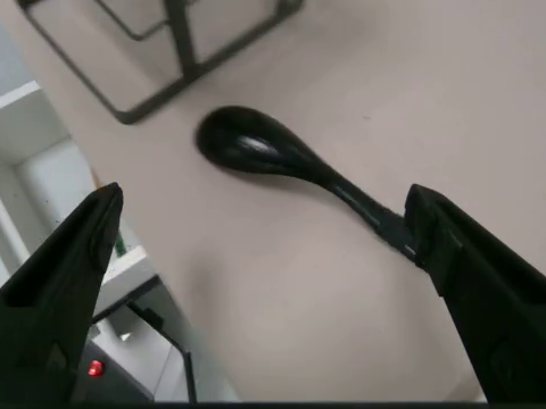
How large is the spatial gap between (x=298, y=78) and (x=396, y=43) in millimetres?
76

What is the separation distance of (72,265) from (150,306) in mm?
707

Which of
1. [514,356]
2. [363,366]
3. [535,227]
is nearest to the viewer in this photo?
[514,356]

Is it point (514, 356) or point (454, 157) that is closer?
point (514, 356)

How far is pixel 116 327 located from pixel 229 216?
1.896 feet

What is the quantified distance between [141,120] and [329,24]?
143 mm

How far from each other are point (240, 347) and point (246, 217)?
65 mm

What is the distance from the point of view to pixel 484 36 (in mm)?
266

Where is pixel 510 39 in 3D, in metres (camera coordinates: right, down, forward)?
(0.164, -0.116, 0.270)

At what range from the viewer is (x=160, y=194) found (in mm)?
194

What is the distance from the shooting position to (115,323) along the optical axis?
25.78 inches

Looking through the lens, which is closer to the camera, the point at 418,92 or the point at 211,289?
the point at 211,289

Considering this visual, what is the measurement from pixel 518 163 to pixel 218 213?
0.183 m

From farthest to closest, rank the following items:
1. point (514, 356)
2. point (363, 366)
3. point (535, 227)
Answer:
point (535, 227) → point (363, 366) → point (514, 356)

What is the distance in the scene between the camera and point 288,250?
0.635ft

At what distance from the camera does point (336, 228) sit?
0.201 m

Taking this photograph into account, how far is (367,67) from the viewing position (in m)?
0.243

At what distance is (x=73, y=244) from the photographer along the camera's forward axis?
8.8cm

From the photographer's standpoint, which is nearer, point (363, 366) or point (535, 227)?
point (363, 366)

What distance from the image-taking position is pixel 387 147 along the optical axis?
224 mm

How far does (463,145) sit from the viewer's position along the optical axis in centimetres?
23.2

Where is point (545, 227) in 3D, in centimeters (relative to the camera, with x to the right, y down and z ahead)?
(15.4, 1.3, 22.1)

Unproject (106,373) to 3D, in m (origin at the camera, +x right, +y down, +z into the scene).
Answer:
(-0.308, 0.312, 0.643)
